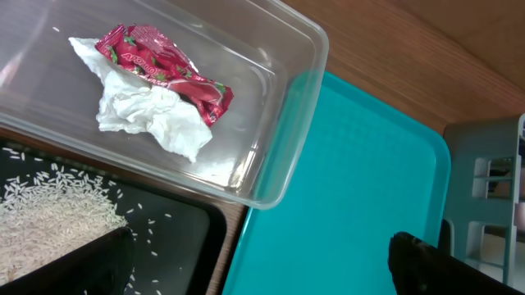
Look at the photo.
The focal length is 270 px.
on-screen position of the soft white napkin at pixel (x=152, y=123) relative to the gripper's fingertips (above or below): above
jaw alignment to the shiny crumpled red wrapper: 9.7 centimeters left, 2.6 centimeters up
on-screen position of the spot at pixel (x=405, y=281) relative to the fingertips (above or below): below
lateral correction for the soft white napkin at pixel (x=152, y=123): left
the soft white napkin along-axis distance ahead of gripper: 17.8 centimeters
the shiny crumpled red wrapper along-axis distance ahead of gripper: 19.9 centimeters
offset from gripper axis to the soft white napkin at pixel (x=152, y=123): 11.0 centimeters left, 2.2 centimeters down
